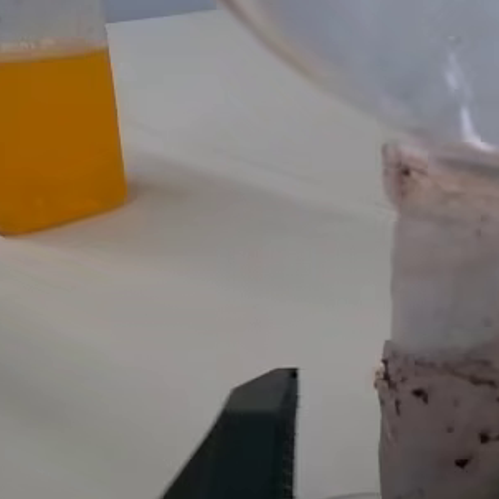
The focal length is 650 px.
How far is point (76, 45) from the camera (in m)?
0.226
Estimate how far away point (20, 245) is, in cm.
23.8
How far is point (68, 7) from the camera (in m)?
0.219
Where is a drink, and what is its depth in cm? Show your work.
Pixel: (33, 113)
Edge pixels: (22, 52), (44, 227)
Size in pixels = √((44 - 22)² + (227 - 52)²) = 176 px
True size ≈ 6.2 cm
Distance from the camera = focal length × true size / size in pixels = 650 × 6.2 / 176 = 22.9 cm
